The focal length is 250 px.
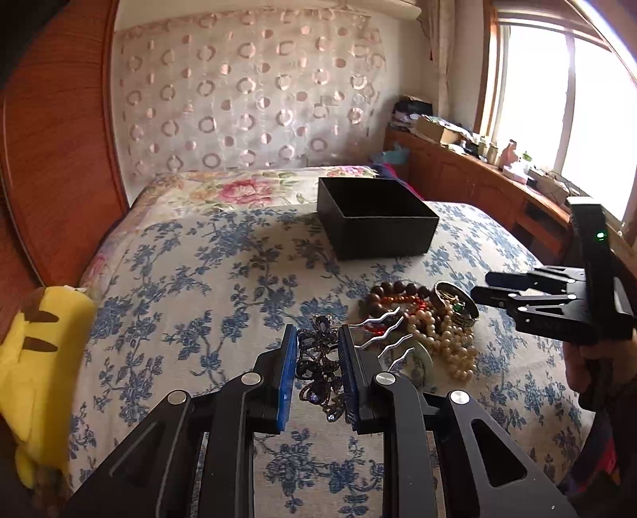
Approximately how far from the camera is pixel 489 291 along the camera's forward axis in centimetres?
19.2

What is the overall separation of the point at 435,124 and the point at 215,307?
1.924m

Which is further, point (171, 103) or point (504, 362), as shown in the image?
point (171, 103)

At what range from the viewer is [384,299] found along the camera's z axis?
0.761 ft

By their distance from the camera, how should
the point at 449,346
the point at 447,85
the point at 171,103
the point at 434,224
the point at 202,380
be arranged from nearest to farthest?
the point at 202,380
the point at 449,346
the point at 434,224
the point at 171,103
the point at 447,85

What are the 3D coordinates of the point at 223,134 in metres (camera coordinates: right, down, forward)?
(-0.773, -1.119, 1.668)

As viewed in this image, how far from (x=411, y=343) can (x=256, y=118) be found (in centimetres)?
205.2

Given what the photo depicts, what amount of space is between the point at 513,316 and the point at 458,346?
0.057m

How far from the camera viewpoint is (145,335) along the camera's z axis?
18.2 cm

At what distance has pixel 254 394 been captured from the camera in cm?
7.1

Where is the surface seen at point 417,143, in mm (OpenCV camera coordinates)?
(797, -1024, 1654)

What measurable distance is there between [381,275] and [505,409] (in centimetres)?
19.7

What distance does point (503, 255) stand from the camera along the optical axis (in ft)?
1.073

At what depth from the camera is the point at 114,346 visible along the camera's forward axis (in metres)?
0.165

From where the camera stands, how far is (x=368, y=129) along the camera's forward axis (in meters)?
1.945

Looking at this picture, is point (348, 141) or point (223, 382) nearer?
point (223, 382)

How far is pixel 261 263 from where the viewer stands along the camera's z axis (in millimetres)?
272
